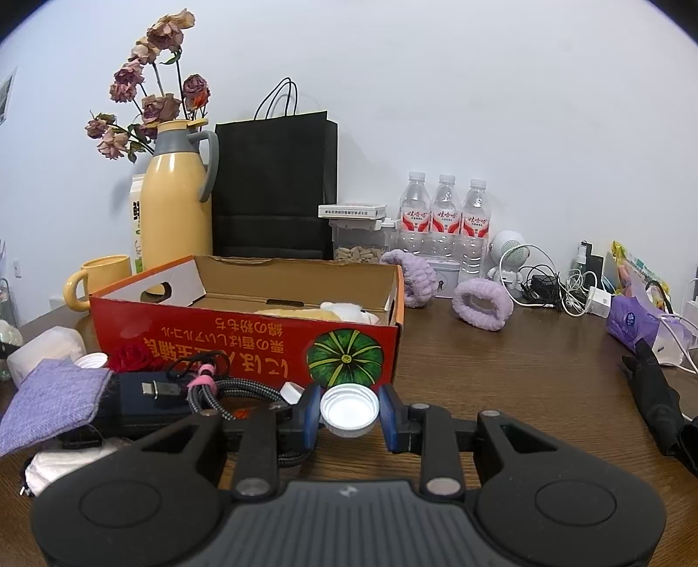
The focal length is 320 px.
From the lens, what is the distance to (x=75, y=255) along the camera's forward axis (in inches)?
33.19

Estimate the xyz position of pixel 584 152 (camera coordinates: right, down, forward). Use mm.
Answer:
(537, -371, 528)

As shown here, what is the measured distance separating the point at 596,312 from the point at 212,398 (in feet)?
2.204

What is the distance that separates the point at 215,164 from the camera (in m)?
0.466

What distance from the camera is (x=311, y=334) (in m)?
0.242

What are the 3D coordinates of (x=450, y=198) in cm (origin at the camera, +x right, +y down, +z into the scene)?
(20.4, -23.4, 60.4)

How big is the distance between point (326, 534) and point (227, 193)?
2.195 feet

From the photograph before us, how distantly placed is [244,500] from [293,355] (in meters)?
0.201

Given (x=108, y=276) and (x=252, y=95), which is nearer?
(x=108, y=276)

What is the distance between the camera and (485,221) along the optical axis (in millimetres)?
585

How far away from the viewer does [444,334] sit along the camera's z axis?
1.333 feet

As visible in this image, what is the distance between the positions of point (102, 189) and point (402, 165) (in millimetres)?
900

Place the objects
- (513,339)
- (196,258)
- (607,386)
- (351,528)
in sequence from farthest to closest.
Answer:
1. (196,258)
2. (513,339)
3. (607,386)
4. (351,528)

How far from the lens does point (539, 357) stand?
347mm

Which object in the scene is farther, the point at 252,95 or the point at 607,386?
the point at 252,95

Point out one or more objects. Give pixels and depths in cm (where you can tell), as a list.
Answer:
- red cardboard box [244,336]: 25.2 cm
- purple cloth [53,397]
- white bottle cap [348,410]: 12.5 cm

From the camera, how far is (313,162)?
0.538 meters

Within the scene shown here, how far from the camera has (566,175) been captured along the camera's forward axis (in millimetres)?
558
